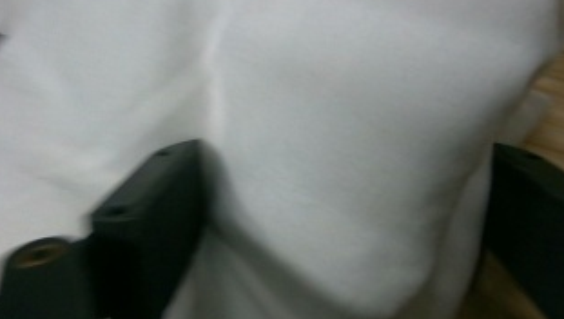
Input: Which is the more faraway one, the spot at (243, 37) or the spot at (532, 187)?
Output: the spot at (243, 37)
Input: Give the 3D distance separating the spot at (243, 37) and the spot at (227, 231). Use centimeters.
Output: 5.0 cm
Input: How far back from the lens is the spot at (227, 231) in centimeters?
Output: 9.6 cm
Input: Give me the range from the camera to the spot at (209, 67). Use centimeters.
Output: 11.3 cm
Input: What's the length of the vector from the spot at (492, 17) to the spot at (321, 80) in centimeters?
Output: 3.8 cm
